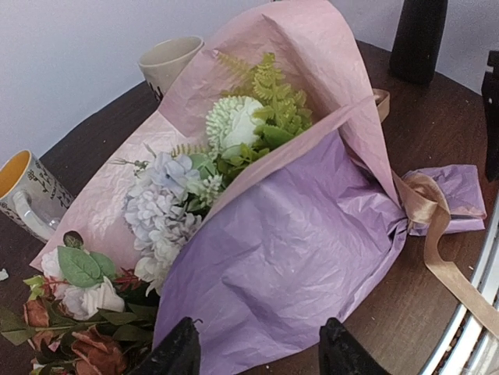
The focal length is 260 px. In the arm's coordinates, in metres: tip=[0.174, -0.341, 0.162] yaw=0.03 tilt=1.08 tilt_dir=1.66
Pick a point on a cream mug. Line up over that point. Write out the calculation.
Cream mug: pixel (35, 199)
Where the gripper would land: (274, 350)
Gap right in the picture ≈ -0.284 m
Gap up in the picture ≈ 0.130 m
Picture right, in the arm's axes = (cos(yaw), sin(yaw)) = (cos(0.03), sin(0.03)) = (1.000, 0.030)
Picture up, in the arm's axes = (-sin(yaw), cos(yaw)) = (-0.030, 1.000)
Move = gap right × picture right + gap up × picture up = -0.284 × (1.000, 0.030) + 0.130 × (-0.030, 1.000) = (-0.288, 0.121) m
New position = tip + move = (0.174, -0.341) + (-0.288, 0.121) = (-0.114, -0.220) m
Length of the move = √((-0.288)² + 0.121²) = 0.312 m
Lined up before the move (within 0.02 m)? 0.312 ≥ 0.02, so no
